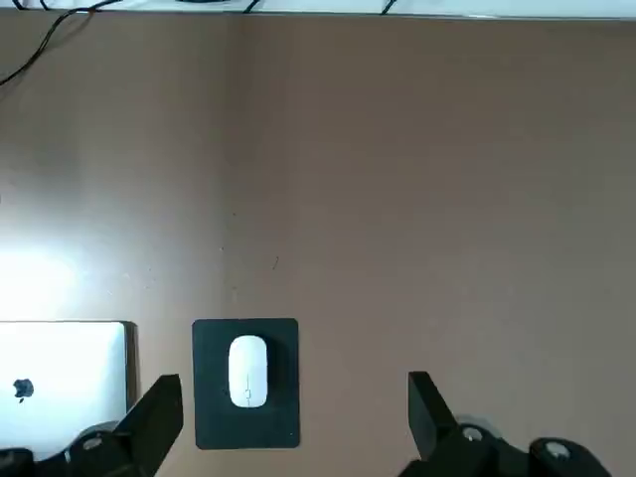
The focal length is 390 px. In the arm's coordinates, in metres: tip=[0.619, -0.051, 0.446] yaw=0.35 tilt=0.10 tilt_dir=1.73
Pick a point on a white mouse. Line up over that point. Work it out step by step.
White mouse: pixel (248, 348)
Going straight down, the gripper lands at: (309, 269)
Gap right in the image ≈ -0.091 m
Gap up in the image ≈ -0.114 m
Image right, in the arm's axes = (cos(yaw), sin(yaw)) = (cos(0.35), sin(0.35)) = (0.939, 0.343)
Image up, in the arm's axes = (-sin(yaw), cos(yaw)) = (-0.343, 0.939)
Move = gap right × image right + gap up × image up = -0.091 × (0.939, 0.343) + (-0.114) × (-0.343, 0.939) = (-0.046, -0.138) m
New position = tip + move = (0.619, -0.051) + (-0.046, -0.138) = (0.573, -0.189) m
Distance to move = √((-0.046)² + (-0.138)²) = 0.145 m
Lined up already (within 0.02 m)? 0.145 ≥ 0.02, so no
